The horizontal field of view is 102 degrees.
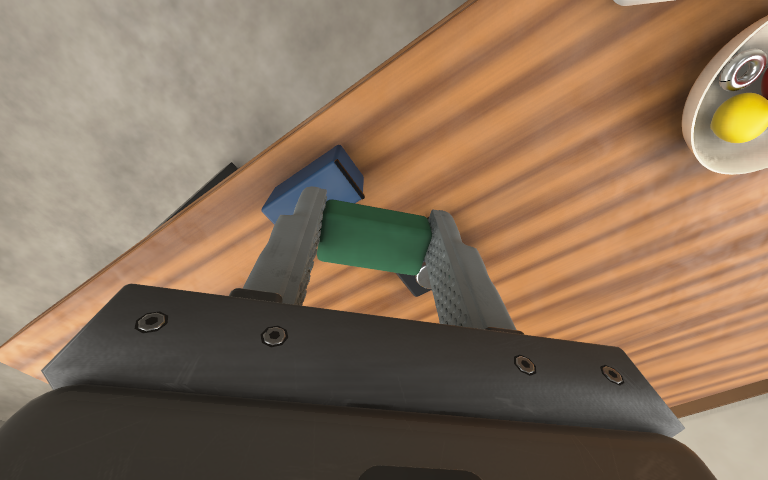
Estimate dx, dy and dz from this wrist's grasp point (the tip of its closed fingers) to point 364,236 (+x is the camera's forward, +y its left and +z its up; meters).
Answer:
(-0.015, 0.005, -0.010)

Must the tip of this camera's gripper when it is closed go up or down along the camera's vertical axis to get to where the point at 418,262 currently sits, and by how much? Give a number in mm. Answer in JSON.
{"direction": "down", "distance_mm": 22}

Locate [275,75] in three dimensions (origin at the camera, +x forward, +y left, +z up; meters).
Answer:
(1.062, 0.368, 0.558)

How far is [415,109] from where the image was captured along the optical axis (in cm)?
33.6

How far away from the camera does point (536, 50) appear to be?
31.0cm

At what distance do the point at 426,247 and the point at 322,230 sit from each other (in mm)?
47

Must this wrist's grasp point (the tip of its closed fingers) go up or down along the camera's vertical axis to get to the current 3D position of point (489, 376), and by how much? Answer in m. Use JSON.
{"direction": "down", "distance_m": 0.038}

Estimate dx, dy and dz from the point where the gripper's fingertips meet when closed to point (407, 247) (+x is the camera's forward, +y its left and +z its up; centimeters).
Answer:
(-1.1, -1.4, -1.5)

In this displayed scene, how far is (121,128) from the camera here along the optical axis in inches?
44.80

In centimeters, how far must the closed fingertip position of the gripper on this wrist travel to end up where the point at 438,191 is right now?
25.2

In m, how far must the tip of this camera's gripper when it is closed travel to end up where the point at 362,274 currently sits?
0.312

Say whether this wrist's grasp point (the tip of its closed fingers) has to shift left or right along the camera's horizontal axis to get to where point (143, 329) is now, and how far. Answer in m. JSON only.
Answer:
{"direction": "left", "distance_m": 0.037}

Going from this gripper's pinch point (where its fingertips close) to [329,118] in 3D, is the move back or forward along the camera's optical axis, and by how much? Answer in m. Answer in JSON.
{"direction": "forward", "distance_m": 0.186}

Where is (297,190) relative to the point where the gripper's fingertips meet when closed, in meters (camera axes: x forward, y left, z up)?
(0.166, 0.084, 0.039)

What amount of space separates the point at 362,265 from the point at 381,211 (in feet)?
0.087

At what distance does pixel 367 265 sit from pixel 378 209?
27 millimetres

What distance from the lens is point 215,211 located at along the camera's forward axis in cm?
39.4

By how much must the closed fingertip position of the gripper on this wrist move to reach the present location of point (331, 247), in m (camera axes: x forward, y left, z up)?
(-0.012, 0.020, -0.015)

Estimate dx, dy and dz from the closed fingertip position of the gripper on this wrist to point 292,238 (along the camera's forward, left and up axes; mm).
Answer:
(-48, 27, -11)

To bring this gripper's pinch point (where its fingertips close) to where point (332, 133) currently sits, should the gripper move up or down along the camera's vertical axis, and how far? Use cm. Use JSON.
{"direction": "up", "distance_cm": 10.7}
